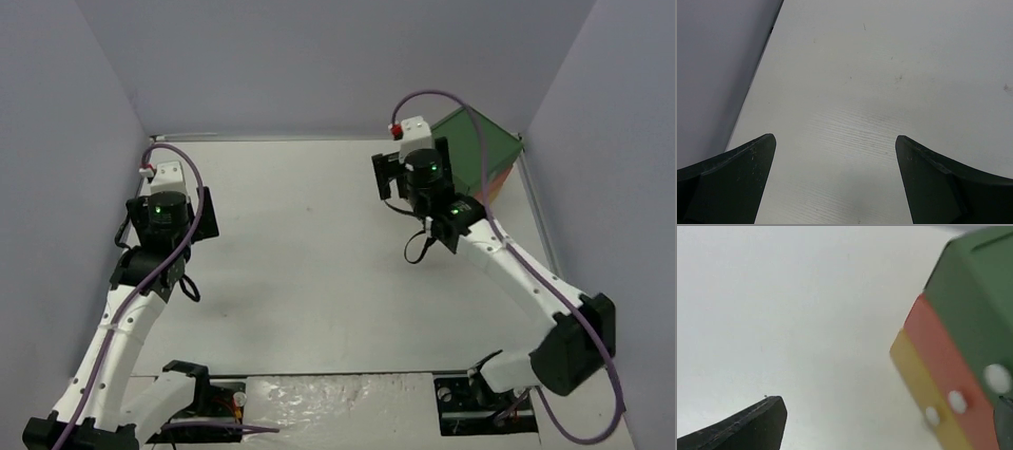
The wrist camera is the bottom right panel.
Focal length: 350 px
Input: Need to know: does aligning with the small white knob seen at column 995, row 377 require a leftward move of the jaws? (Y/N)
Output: N
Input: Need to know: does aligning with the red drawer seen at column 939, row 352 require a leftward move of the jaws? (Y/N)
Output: N
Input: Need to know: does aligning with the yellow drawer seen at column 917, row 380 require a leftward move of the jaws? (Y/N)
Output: N
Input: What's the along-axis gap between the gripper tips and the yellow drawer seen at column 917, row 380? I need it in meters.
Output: 0.147
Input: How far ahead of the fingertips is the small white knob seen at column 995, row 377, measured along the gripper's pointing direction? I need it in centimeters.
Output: 6.7
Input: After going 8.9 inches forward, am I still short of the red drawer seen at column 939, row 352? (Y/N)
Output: N
